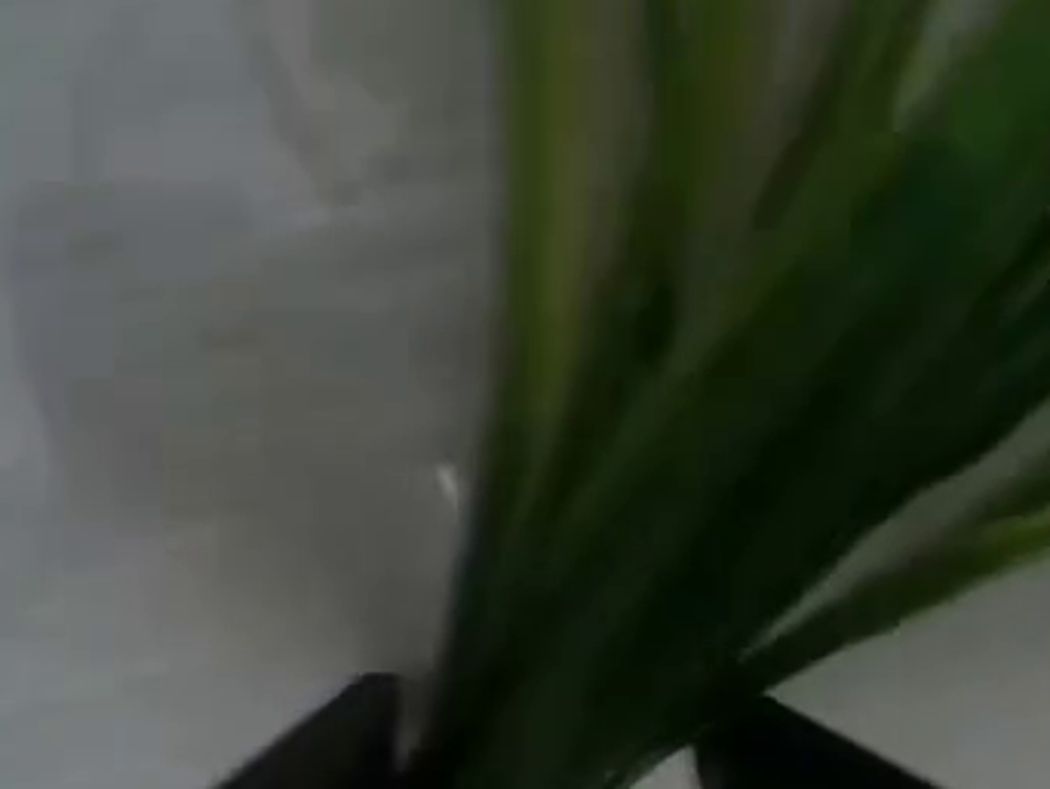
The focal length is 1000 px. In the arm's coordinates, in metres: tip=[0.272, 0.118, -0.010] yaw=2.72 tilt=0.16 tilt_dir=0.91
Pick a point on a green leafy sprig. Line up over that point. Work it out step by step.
Green leafy sprig: at (704, 323)
Where the gripper would land: (565, 711)
Error right in the image: about 0.010 m
Error up in the image: about 0.044 m
Image right, in the arm's axes = (cos(yaw), sin(yaw)) = (cos(2.72), sin(2.72)) = (-0.912, 0.409)
Image up, in the arm's axes = (-sin(yaw), cos(yaw)) = (-0.409, -0.912)
Move = error right * image right + error up * image up = 0.010 * (-0.912, 0.409) + 0.044 * (-0.409, -0.912) = (-0.027, -0.036) m
Goal = tip + move = (0.272, 0.118) + (-0.027, -0.036) = (0.245, 0.082) m
Distance to move = sqrt((-0.027)^2 + (-0.036)^2) = 0.045 m
Lined up before moving (within 0.02 m)? 0.045 >= 0.02, so no
